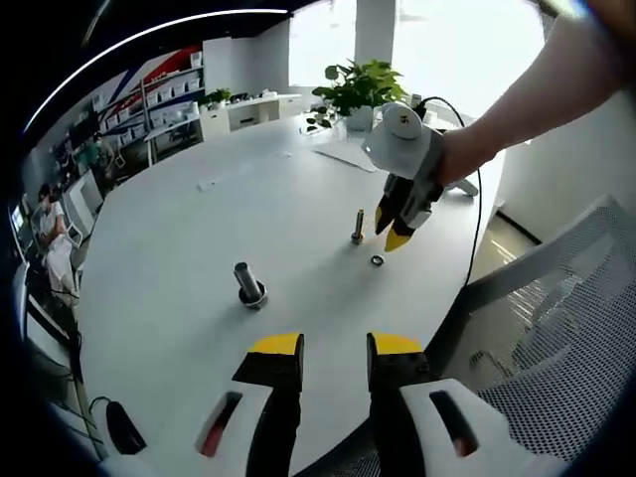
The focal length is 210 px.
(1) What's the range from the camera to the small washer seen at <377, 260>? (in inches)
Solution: 12.3 inches or so.
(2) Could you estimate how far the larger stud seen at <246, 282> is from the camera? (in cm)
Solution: Depth: 22.1 centimetres.
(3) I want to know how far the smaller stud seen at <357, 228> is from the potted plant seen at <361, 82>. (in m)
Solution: Roughly 0.745 metres.
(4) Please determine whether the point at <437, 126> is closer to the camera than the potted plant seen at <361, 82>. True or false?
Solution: False.
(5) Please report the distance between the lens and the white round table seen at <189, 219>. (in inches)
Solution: 15.1 inches from the camera.
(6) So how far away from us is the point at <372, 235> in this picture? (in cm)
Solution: About 35.7 centimetres.
